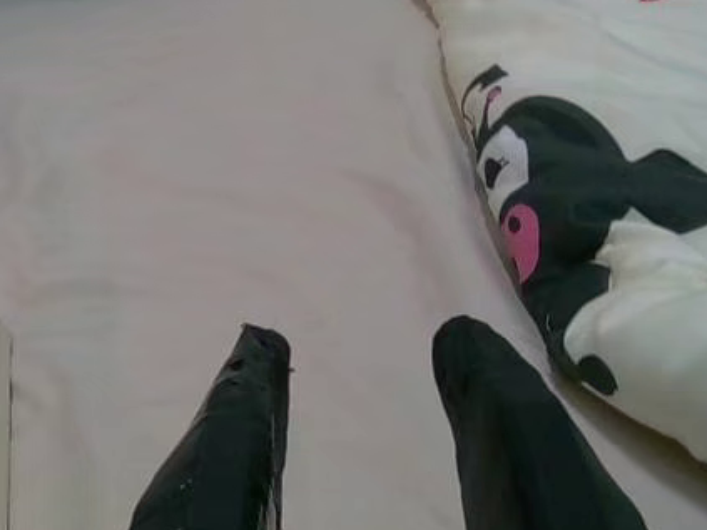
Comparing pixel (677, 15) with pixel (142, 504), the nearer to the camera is pixel (142, 504).
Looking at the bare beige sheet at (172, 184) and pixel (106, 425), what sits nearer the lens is pixel (106, 425).
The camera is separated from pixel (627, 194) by 32.0 centimetres.
